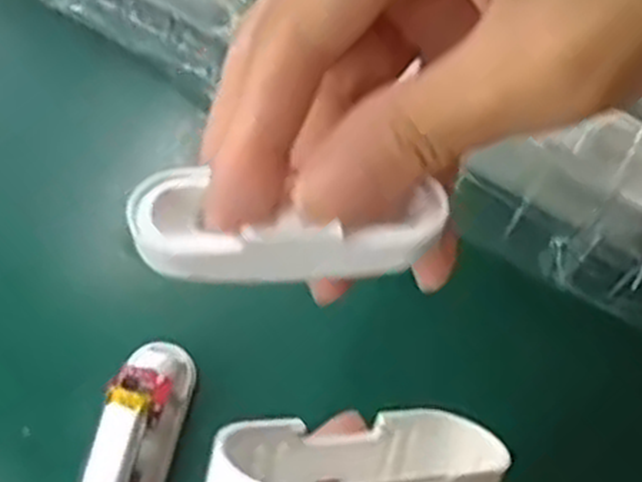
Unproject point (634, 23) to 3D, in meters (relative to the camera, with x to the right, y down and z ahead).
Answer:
(0.056, -0.039, 0.170)

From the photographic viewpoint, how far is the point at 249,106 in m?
0.19

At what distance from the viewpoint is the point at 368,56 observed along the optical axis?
218mm

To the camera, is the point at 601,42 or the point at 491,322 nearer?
the point at 601,42

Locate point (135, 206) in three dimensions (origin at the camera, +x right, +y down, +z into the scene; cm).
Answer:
(-3.9, -0.7, 20.0)

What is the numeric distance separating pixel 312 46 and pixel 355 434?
7.8 cm

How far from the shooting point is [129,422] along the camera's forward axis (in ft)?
0.88

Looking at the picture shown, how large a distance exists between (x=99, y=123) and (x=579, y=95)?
10.07 inches

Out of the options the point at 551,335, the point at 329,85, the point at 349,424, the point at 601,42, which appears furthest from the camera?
the point at 551,335

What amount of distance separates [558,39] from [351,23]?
1.57 inches

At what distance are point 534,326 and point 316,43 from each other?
0.510 feet

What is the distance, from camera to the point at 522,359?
1.007 ft

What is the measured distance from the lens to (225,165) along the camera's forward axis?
7.59 inches

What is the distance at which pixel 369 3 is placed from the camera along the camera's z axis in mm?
184

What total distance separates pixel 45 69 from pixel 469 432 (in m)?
0.25

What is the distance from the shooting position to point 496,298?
0.31 m

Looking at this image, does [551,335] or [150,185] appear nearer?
[150,185]

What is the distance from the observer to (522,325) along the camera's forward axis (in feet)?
1.01

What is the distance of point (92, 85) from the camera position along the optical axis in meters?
0.39

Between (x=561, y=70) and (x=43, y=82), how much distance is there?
0.26 meters

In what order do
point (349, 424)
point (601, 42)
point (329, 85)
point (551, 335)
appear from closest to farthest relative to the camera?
point (601, 42) → point (349, 424) → point (329, 85) → point (551, 335)

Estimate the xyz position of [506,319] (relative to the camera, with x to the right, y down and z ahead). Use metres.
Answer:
(0.061, 0.026, 0.309)
